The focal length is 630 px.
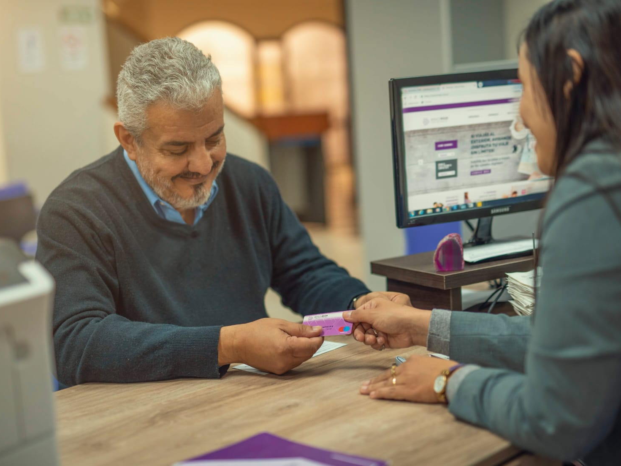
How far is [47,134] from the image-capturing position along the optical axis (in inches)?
226

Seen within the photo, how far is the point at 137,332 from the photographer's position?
1.25m

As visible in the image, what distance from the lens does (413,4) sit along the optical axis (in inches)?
120

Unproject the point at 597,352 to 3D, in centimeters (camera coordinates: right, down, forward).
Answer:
(35, 14, 76)

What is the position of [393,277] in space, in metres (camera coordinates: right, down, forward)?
(0.21, 0.11, 1.60)

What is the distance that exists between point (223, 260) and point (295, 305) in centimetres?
25

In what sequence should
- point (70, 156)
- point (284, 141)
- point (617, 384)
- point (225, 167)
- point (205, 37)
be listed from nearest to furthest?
point (617, 384)
point (225, 167)
point (70, 156)
point (284, 141)
point (205, 37)

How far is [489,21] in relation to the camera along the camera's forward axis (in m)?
2.73

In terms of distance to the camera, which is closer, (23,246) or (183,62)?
(183,62)

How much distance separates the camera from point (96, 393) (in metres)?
1.19

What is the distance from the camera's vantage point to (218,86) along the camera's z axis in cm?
149

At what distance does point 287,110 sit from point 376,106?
8318 millimetres

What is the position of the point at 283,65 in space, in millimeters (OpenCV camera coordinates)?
(-488, -2971, 11200)

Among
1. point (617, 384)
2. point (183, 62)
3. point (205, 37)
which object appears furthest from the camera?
point (205, 37)

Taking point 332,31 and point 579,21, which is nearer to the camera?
point 579,21

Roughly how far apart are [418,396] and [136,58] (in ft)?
3.23

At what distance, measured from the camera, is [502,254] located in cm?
156

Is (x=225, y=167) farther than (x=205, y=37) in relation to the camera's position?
No

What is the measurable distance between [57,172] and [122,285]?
480 cm

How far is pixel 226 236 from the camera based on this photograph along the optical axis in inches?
65.5

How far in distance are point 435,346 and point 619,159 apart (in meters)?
0.49

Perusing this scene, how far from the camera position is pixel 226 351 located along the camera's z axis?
121 cm

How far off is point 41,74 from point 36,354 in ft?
18.1
